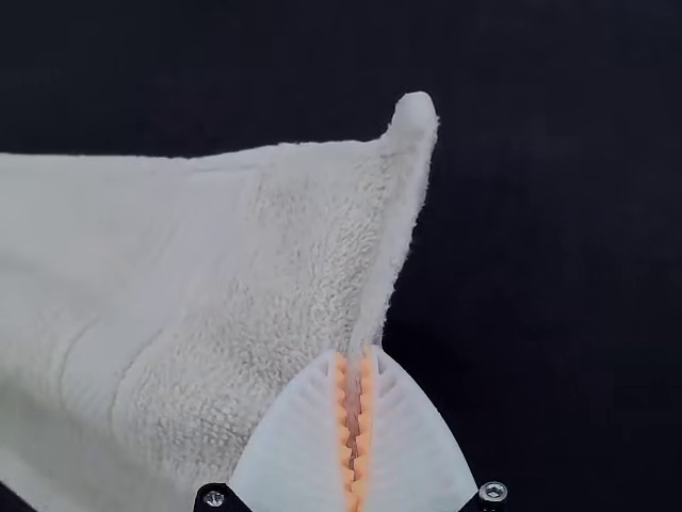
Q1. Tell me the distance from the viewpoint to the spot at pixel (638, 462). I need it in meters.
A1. Maybe 0.157m.

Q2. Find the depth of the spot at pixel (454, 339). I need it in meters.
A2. Approximately 0.189m.

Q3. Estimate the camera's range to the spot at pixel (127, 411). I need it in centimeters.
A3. About 19.8cm.

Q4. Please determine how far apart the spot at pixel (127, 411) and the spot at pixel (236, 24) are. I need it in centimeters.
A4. I get 19.8cm.

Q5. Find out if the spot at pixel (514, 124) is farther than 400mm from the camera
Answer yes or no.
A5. no

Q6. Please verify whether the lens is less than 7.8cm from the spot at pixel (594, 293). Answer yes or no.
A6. no

